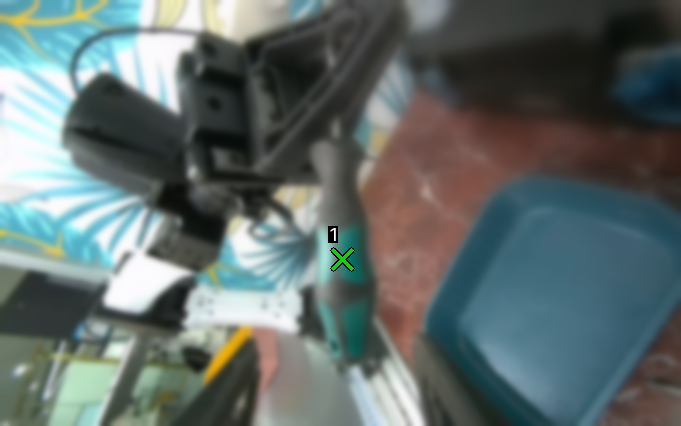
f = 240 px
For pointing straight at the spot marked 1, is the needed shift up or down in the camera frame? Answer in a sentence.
To face the spot marked 1 head-on, the arm should shift in its camera frame up.
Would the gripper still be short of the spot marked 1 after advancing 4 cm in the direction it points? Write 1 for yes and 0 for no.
0
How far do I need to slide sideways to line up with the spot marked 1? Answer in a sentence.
The lateral shift required before the jaws line up with the spot marked 1 is 0.3 cm right.
